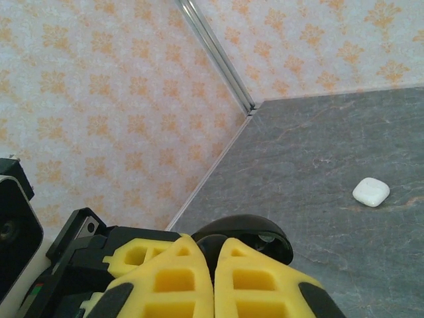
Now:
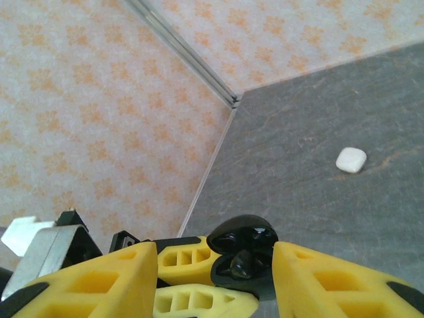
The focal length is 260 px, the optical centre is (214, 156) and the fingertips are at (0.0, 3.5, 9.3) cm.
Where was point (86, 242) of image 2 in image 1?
[18, 207]
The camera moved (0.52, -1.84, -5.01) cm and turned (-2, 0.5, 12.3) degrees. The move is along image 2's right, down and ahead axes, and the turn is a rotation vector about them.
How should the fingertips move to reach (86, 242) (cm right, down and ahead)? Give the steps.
Same point in image 1: (18, 207)
Lens distortion: small
With the camera's turn undone = (18, 207) rotated by (2, -0.5, -12.3) degrees = (31, 239)
Disparity in x = 31 - 86 = -55 px
Pixels from centre = 31 - 214 = -183 px
Depth = (focal length × move right - pixels from centre × move ahead) / disparity = (260 × 0.52 - (-183) × (-5.01)) / (-55) = (135.2 - 916.83) / (-55) = -781.63 / (-55) = 14.2 cm
Right of the camera ≈ -7.1 cm
Down from the camera ≈ 4.8 cm
Offset = (right, down, depth) - fingertips = (-7.1, 4.8, 14.2) - (0.0, 3.5, 9.3) = (-7.1, 1.3, 4.9) cm
Between the fingers? no
